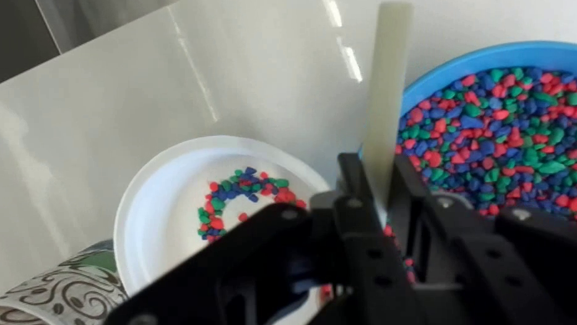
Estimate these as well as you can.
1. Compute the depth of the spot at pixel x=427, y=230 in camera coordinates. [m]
I'd say 0.124 meters.
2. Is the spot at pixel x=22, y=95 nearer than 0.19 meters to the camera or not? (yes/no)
no
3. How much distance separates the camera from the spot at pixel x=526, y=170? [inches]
Approximately 9.9 inches.
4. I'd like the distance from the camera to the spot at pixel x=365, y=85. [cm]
29.1 centimeters.
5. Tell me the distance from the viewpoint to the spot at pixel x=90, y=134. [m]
About 0.336 meters.
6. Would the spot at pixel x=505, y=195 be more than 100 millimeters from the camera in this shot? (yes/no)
yes
